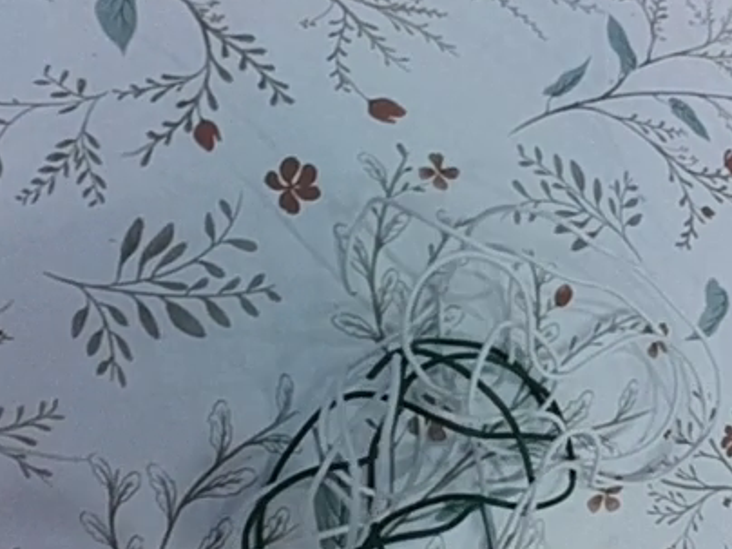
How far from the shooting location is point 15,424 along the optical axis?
0.499 ft

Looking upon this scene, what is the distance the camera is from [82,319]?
162 mm

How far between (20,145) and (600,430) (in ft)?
0.664

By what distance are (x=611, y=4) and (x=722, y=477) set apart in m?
0.190

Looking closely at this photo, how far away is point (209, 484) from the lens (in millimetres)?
158

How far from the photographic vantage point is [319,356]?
0.564ft

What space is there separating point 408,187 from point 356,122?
1.06 inches

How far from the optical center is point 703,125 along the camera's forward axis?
21.8 centimetres

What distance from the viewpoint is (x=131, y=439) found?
6.20 inches

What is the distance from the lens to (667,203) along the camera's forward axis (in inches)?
8.07

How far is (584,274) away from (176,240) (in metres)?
0.127

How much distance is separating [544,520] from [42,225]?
17.3cm

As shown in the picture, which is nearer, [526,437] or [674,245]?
[526,437]

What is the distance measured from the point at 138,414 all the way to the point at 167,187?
0.215 ft

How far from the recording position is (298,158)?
184 mm

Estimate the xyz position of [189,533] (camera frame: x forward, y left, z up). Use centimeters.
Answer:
(15.4, 4.9, -7.0)

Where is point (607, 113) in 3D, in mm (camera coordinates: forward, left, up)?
(209, -88, 60)

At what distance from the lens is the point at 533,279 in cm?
18.8

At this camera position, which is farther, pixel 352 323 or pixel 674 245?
pixel 674 245

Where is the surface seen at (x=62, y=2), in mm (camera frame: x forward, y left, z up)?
(184, 107, 93)
